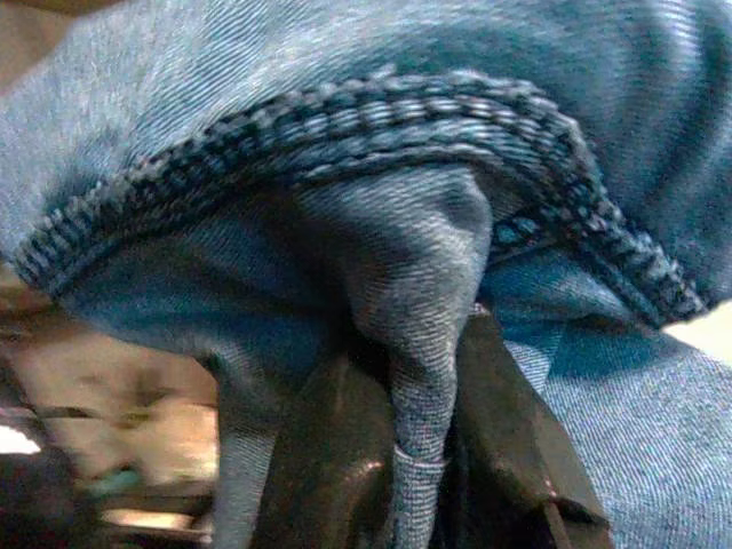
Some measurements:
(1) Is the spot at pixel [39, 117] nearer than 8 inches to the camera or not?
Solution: Yes.
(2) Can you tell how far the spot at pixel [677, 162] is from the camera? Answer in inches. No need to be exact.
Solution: Close to 3 inches.
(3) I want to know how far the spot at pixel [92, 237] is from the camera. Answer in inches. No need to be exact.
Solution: Its depth is about 3 inches.
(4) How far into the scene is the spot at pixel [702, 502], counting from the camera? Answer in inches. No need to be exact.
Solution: The depth is 3 inches.
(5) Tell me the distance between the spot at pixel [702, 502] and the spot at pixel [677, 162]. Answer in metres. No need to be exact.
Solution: I get 0.06 metres.
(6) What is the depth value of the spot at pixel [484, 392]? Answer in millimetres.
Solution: Estimated at 62 millimetres.
